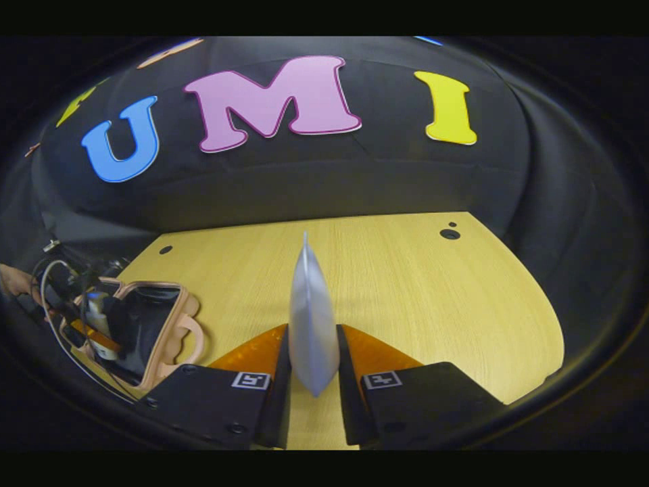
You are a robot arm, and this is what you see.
**Question:** Which is closer to where the photo was taken from, the spot at pixel (x=364, y=258) or the spot at pixel (x=340, y=364)? Answer in a sentence.
**Answer:** Of the spot at pixel (x=364, y=258) and the spot at pixel (x=340, y=364), the camera is closer to the spot at pixel (x=340, y=364).

**Question:** Camera distance of the spot at pixel (x=391, y=204)? A rough figure will do. Answer in a sentence.
**Answer:** From the lens, the spot at pixel (x=391, y=204) is about 0.57 m away.

**Question:** Is the spot at pixel (x=450, y=274) in excess of 0.5 m from the lens?
**Answer:** No

**Question:** Which sits further from the lens, the spot at pixel (x=395, y=245) or the spot at pixel (x=170, y=225)? Answer in a sentence.
**Answer:** Of the spot at pixel (x=170, y=225) and the spot at pixel (x=395, y=245), the more remote from the camera is the spot at pixel (x=170, y=225).

**Question:** depth from camera for the spot at pixel (x=408, y=289)
A rough figure will do. Answer in a sentence.
**Answer:** The image puts the spot at pixel (x=408, y=289) at a depth of 0.36 m.

